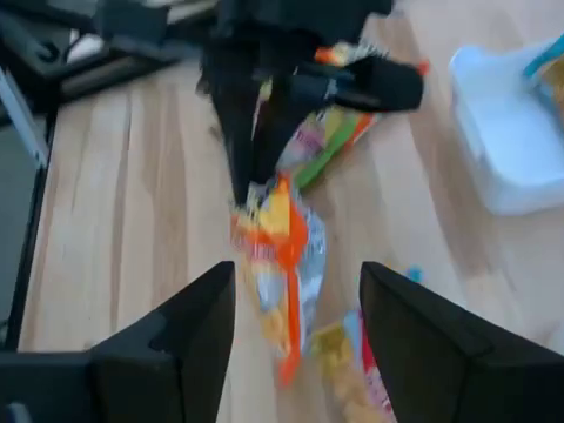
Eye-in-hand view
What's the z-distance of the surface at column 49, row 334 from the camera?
43.0 cm
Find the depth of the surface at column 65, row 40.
64.2 cm
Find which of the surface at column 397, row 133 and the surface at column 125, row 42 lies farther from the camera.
the surface at column 397, row 133
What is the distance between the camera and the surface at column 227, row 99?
21.3 cm
